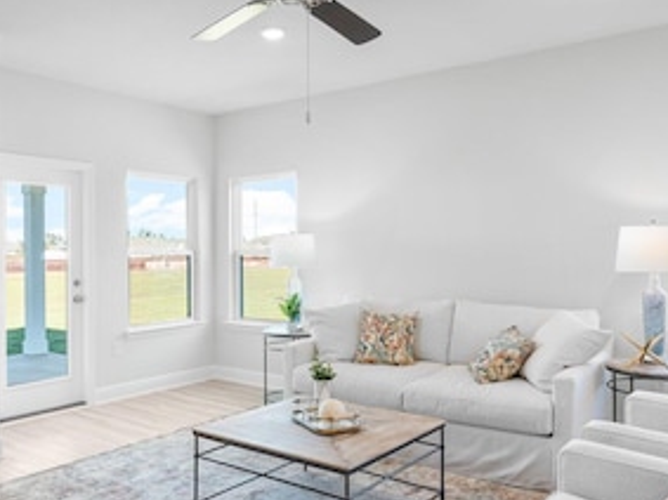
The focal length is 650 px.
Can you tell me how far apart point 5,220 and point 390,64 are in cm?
320

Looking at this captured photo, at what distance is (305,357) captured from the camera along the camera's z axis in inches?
187

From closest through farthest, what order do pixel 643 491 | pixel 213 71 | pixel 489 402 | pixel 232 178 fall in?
pixel 643 491, pixel 489 402, pixel 213 71, pixel 232 178

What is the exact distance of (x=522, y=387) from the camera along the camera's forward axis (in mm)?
3885

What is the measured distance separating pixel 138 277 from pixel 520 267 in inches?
134

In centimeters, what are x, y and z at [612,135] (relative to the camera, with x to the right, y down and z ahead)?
(184, -75, 450)

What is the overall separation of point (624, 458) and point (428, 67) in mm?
3576

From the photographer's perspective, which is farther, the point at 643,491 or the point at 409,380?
the point at 409,380

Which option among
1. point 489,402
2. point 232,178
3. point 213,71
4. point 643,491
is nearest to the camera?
point 643,491

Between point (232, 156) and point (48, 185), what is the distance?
1.88 metres

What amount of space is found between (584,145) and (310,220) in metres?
2.41

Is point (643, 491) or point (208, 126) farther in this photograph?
point (208, 126)

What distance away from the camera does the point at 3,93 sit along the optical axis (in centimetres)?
485

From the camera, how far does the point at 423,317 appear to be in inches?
192

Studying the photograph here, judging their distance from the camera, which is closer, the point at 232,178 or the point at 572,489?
the point at 572,489

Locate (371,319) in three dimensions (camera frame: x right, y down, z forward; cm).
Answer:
(27, 53, 484)

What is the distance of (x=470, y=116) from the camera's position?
16.7 feet

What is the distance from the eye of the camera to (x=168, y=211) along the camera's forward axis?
6.33 m

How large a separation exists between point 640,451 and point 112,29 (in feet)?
12.1

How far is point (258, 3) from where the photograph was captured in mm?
2624

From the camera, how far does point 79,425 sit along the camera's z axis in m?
4.76

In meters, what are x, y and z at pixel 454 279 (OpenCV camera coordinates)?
(0.93, 0.25, 5.16)

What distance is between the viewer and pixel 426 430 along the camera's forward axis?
3159 mm
